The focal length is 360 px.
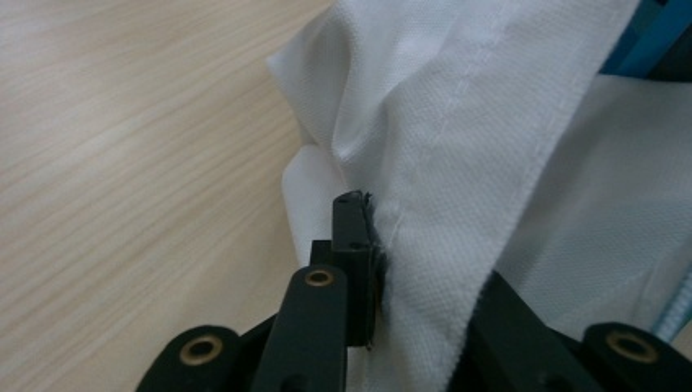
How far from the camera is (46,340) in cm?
12.7

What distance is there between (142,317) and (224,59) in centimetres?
16.0

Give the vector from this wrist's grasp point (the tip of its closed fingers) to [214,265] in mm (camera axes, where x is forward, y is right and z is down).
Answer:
(35, -65, 22)

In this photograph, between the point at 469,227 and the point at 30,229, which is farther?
the point at 30,229

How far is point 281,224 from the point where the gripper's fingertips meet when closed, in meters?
0.061

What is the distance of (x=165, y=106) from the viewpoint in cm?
19.9

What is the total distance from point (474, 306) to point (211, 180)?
14.1 cm

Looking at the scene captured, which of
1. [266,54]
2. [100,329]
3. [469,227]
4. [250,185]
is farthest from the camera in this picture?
[266,54]

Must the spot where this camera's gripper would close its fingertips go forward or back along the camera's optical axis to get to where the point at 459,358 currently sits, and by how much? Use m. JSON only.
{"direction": "back", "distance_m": 0.050}

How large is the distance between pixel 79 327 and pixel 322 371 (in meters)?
0.126

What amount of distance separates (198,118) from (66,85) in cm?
8.7

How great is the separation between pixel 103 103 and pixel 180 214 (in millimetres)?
95

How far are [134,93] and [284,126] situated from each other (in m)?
0.093

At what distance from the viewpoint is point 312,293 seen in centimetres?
6.7

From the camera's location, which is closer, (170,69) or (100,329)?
(100,329)

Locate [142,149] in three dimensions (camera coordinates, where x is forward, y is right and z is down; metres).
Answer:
(0.180, -0.104, -0.024)

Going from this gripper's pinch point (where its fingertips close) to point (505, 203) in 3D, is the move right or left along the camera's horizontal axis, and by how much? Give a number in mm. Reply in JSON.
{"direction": "right", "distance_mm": 22}

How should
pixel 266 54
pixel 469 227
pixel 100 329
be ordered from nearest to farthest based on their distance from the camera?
pixel 469 227 < pixel 100 329 < pixel 266 54

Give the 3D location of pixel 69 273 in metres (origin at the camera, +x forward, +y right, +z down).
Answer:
(0.141, -0.111, 0.031)

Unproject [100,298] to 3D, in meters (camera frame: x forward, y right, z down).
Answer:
(0.136, -0.095, 0.039)

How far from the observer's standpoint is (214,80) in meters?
0.212

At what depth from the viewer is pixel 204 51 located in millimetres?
228

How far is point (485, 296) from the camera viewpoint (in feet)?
0.220

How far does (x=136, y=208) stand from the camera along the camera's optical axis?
0.161 metres

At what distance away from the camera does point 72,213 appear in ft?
0.517

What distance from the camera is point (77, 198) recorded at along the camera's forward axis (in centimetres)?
16.2
